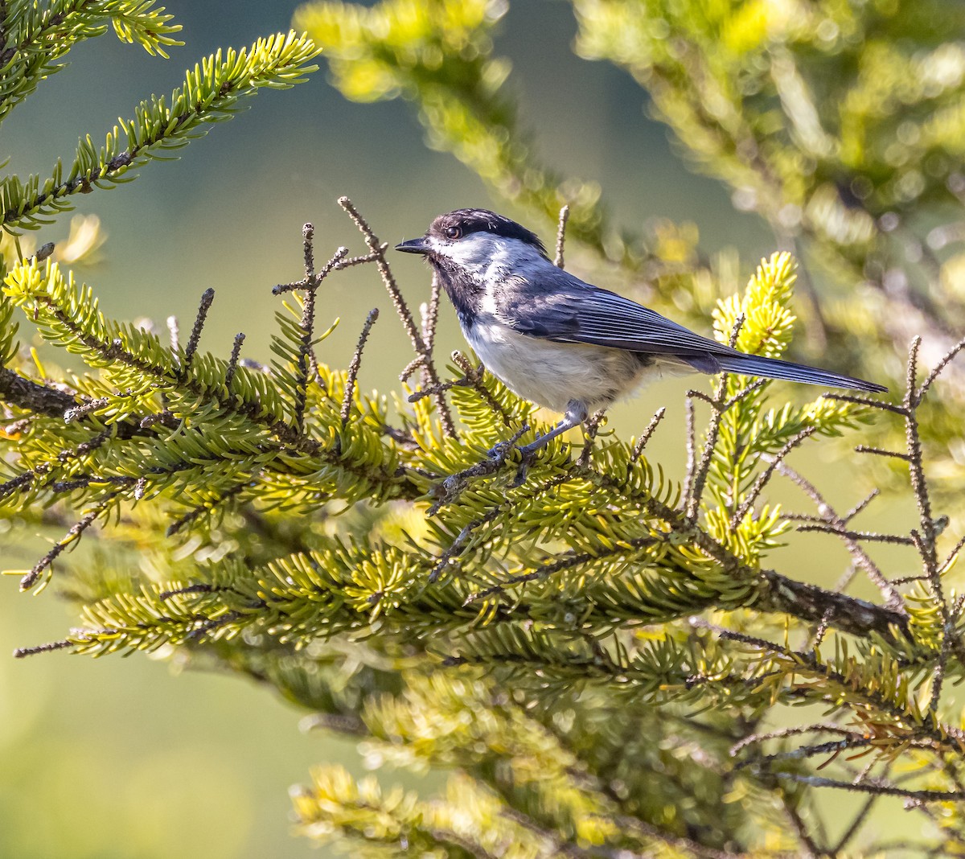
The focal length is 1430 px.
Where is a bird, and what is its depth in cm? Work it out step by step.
Location: (569, 324)
Endpoints: (396, 247), (886, 390)
Span in pixels = sqrt((886 - 396)^2 + (390 - 247)^2) = 510 px
True span: about 13.3 cm
Distance from the camera = focal length * true span / span in pixels = 1430 * 13.3 / 510 = 37.3 cm
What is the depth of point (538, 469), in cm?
27.1
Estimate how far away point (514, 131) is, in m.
0.401
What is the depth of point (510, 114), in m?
0.399
